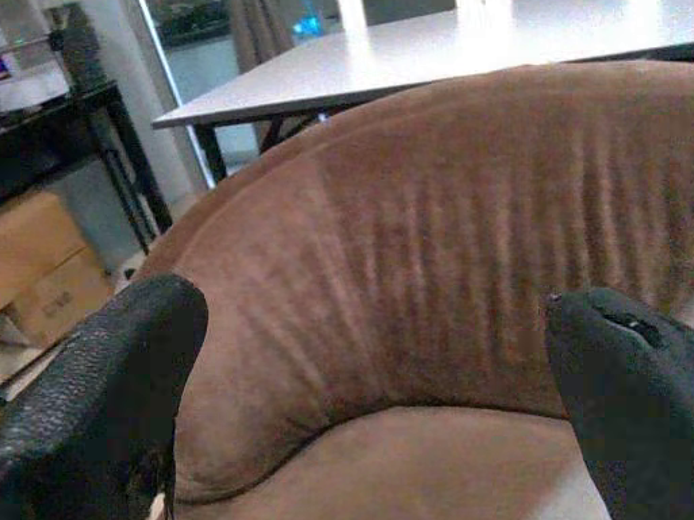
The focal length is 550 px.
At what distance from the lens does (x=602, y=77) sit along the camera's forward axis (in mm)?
583

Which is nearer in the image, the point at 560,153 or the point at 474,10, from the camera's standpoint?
the point at 560,153

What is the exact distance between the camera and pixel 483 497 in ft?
1.834

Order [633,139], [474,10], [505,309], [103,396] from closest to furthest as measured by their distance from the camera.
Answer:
[103,396]
[633,139]
[505,309]
[474,10]

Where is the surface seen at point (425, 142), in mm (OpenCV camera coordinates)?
(89, -134, 635)

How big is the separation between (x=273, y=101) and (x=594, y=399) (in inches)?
33.41

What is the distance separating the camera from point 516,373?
2.073 feet

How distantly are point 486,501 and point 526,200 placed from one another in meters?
0.310

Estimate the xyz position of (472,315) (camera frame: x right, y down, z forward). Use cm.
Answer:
(14.2, 6.3, 62.8)

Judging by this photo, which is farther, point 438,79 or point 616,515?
point 438,79

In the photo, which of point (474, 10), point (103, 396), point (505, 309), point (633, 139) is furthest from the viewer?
point (474, 10)

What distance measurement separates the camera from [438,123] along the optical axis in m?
0.636

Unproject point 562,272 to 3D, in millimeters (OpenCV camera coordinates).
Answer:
(221, 13, 575)

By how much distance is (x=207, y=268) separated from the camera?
24.56 inches

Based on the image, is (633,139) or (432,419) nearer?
(633,139)

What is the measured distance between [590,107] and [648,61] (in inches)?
3.38

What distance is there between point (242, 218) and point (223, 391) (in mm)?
201

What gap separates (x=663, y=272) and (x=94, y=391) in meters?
0.561

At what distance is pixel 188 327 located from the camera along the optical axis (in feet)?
0.298

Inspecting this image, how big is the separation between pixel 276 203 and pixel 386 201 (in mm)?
130

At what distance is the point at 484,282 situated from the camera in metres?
0.614

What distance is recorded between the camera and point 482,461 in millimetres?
602

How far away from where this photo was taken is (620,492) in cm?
7.8
